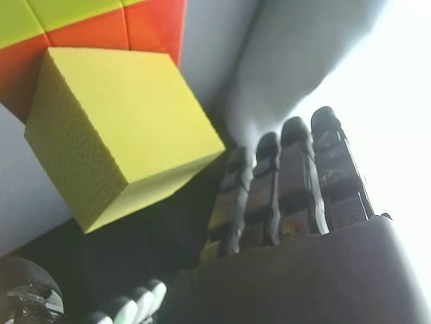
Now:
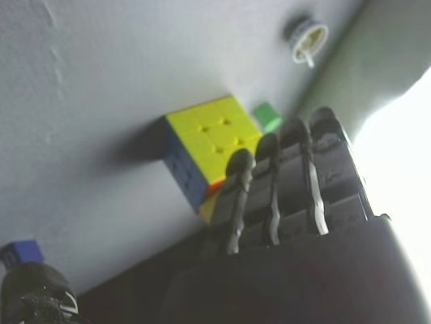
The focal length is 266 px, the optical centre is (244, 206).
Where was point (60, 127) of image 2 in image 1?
out of view
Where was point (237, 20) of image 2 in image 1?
out of view
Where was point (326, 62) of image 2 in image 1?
out of view
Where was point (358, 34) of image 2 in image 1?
out of view
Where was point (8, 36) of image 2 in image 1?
out of view
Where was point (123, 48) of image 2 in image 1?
out of view
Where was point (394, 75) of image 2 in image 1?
out of view
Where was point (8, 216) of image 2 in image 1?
out of view
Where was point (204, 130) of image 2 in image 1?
out of view
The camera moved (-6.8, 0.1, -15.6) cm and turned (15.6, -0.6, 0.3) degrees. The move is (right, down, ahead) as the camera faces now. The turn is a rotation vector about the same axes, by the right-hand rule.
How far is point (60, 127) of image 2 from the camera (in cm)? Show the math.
Same point in image 1: out of view, so can't triangulate
Depth ≈ 22.3 cm
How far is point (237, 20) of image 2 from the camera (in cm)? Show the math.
Same point in image 1: out of view, so can't triangulate
Depth ≈ 23.3 cm
